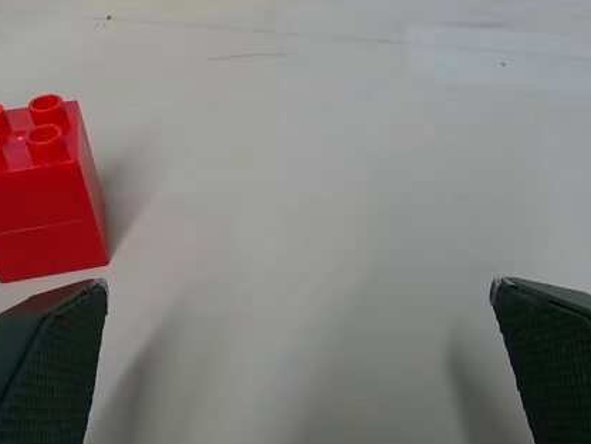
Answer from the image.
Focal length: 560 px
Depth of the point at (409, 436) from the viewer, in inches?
approximately 4.4 in
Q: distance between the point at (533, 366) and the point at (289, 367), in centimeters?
approximately 5.1 cm
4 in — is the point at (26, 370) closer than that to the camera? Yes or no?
yes
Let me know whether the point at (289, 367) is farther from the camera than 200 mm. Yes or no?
no
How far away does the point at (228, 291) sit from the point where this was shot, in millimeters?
approximately 140 mm
